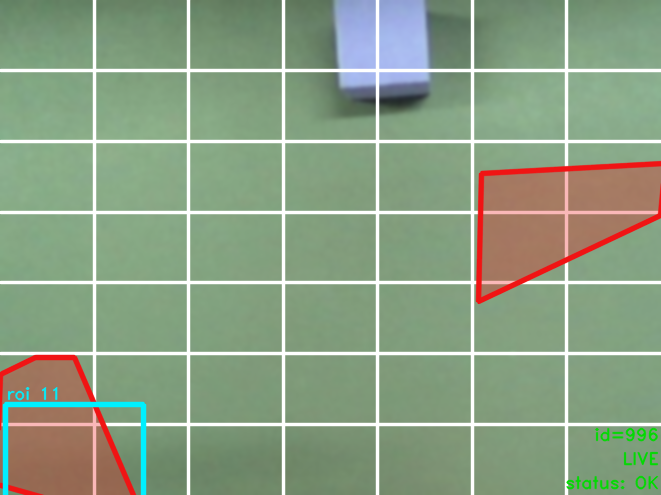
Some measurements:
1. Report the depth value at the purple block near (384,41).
Approximately 52.3 centimeters.
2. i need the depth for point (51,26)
Approximately 61.4 centimeters.
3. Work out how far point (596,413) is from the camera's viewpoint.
Approximately 56.8 centimeters.
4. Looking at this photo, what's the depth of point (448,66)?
Approximately 57.0 centimeters.
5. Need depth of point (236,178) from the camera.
Approximately 60.0 centimeters.
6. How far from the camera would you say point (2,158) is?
Approximately 62.7 centimeters.
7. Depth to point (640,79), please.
Approximately 55.0 centimeters.
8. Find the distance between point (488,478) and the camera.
Approximately 58.3 centimeters.
